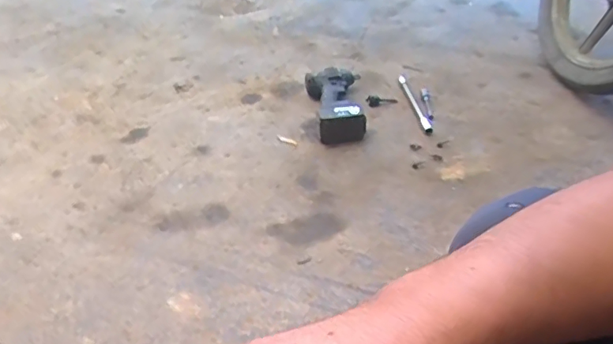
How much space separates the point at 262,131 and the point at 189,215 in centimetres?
32.0

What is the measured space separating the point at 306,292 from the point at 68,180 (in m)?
0.634

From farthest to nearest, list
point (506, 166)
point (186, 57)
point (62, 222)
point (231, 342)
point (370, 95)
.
point (186, 57), point (370, 95), point (506, 166), point (62, 222), point (231, 342)

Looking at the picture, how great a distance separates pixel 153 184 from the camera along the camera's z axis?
122.3 cm

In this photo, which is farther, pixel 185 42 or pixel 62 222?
pixel 185 42

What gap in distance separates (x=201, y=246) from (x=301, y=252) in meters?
0.200

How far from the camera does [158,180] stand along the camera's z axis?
123.6 cm

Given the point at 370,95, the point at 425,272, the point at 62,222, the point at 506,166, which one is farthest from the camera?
the point at 370,95

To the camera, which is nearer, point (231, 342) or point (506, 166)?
point (231, 342)

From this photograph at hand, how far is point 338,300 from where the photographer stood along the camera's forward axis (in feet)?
3.225

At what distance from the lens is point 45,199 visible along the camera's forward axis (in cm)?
119.0

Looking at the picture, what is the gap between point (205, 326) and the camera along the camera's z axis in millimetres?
940

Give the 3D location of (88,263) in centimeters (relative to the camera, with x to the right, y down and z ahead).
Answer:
(-42.7, 18.0, 105.3)

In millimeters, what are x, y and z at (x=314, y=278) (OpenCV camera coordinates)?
(16, 200, 1009)

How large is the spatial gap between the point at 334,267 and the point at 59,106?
0.922 m

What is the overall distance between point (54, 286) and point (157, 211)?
24.6 cm

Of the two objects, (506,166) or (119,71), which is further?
(119,71)

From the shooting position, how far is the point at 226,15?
1.863m

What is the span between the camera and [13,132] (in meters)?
1.379

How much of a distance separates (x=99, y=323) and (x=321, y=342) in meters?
0.826

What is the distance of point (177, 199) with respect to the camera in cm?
117.9

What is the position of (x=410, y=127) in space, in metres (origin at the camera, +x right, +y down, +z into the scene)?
(0.263, -0.113, 1.362)

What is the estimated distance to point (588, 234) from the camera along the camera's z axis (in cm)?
31.0
